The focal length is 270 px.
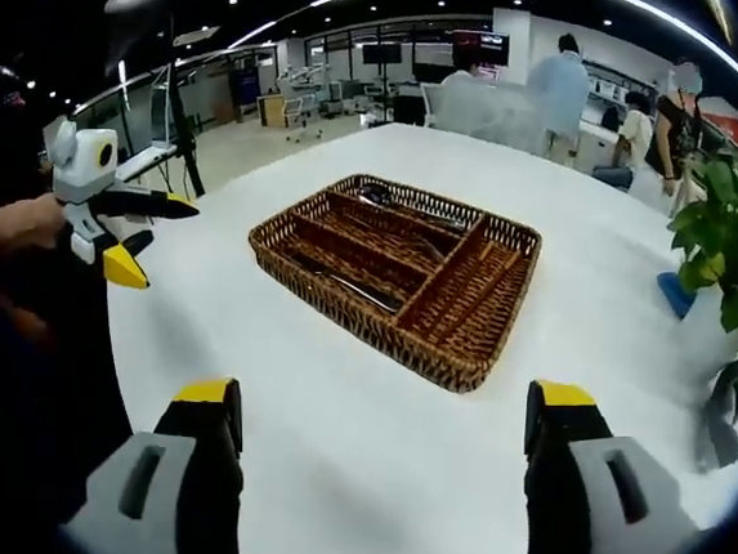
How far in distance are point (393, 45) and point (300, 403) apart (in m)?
4.408

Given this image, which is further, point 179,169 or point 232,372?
point 179,169

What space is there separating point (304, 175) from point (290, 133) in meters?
4.117

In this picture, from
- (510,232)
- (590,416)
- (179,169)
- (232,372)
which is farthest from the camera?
(179,169)

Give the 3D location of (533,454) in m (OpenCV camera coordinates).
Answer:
(0.057, 0.064, 0.068)

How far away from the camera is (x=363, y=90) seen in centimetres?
443.8

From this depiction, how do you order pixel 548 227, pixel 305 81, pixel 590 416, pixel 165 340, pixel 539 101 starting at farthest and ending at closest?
pixel 305 81 → pixel 539 101 → pixel 548 227 → pixel 165 340 → pixel 590 416

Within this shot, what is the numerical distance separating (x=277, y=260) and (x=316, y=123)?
4988 millimetres

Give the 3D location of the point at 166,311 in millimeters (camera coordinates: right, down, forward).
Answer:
(-304, 56, 323)

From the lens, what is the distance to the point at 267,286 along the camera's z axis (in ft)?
1.157

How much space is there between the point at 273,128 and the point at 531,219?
514.3 centimetres

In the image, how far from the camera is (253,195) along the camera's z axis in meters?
0.573

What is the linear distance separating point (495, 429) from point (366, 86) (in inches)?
223.11

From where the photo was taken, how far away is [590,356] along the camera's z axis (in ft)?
0.767

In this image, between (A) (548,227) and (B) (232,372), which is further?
(A) (548,227)

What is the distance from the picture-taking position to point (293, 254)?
1.278ft

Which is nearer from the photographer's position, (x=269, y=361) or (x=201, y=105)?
(x=269, y=361)

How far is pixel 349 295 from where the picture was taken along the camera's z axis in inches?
12.81

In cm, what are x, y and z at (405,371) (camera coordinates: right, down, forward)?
(3.5, 9.4, 25.7)

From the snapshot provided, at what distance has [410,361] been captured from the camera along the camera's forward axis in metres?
0.249

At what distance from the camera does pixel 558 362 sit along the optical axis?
238 millimetres

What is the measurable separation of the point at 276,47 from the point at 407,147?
6683mm

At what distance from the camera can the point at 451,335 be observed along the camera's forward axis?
0.276 meters
